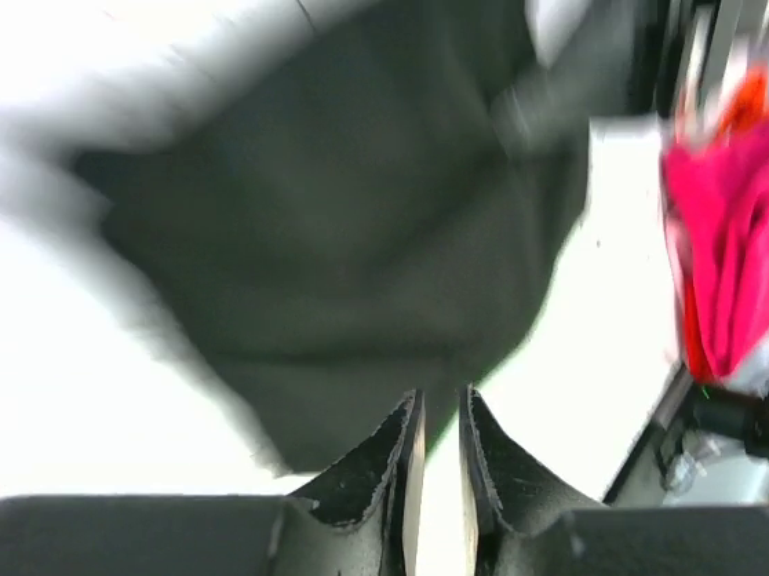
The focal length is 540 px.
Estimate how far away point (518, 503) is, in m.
0.076
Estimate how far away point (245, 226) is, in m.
0.207
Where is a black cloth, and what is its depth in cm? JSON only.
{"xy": [346, 241], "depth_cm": 24.9}
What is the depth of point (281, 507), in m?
0.036
